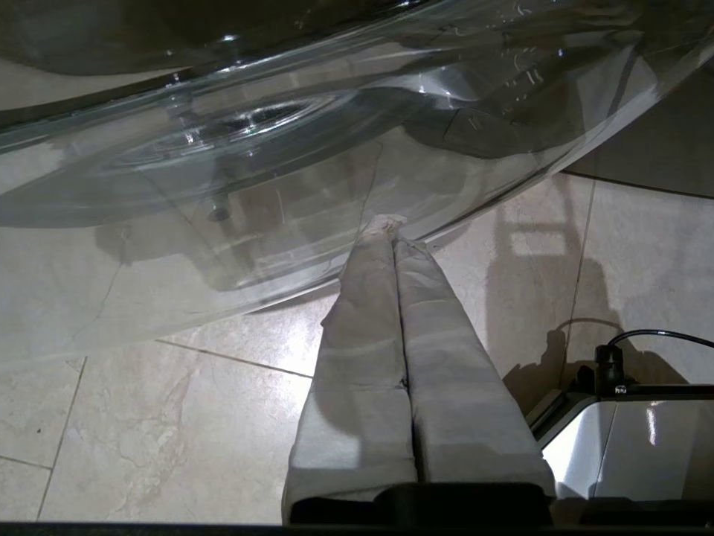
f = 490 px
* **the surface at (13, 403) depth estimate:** 68.3 centimeters
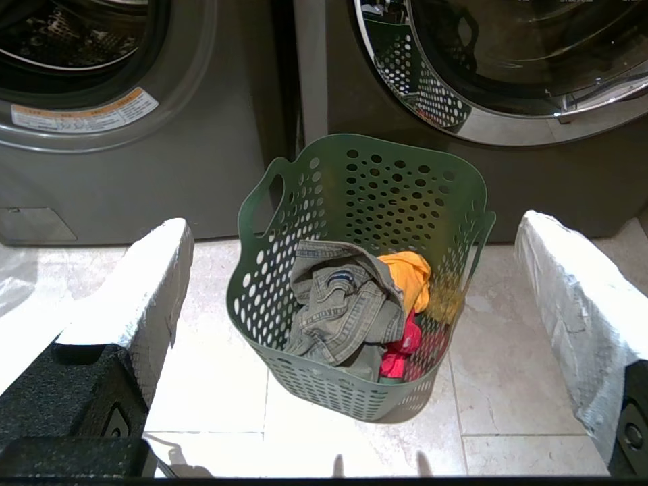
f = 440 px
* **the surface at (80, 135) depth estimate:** 72.8 centimeters
